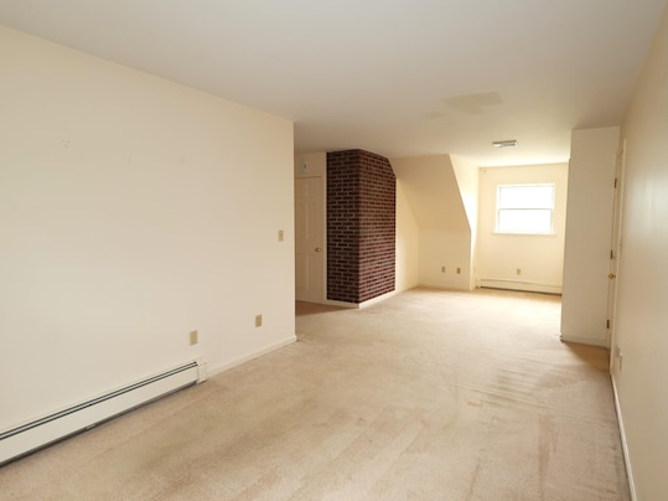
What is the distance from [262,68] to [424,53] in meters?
1.04

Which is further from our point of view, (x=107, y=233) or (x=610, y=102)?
(x=610, y=102)

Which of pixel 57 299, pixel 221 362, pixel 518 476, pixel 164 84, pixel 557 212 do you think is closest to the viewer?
pixel 518 476

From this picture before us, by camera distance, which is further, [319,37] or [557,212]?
[557,212]

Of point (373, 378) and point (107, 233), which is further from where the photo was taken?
point (373, 378)

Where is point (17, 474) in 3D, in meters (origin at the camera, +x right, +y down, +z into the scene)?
(-1.62, 1.15, 2.10)

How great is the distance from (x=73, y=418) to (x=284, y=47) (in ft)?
8.22

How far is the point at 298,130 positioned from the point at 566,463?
3.71m

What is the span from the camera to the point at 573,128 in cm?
391

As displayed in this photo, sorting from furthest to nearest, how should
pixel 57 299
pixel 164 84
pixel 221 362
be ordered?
pixel 221 362 > pixel 164 84 > pixel 57 299

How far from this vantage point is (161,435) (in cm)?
243

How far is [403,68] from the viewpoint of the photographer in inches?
97.5

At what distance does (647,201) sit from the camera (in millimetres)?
1851

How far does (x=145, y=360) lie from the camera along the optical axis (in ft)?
9.35

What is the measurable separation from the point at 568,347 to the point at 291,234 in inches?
121

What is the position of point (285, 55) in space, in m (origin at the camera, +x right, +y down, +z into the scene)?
(-0.28, -1.16, 2.33)

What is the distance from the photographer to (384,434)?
240cm

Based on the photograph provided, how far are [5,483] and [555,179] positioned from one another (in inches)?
287

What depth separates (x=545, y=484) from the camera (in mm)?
1930

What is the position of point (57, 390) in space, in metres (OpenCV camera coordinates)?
(-1.63, 0.82, 2.40)

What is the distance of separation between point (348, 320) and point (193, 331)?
2231mm

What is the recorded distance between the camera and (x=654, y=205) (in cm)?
166

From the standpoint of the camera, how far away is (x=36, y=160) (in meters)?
2.26
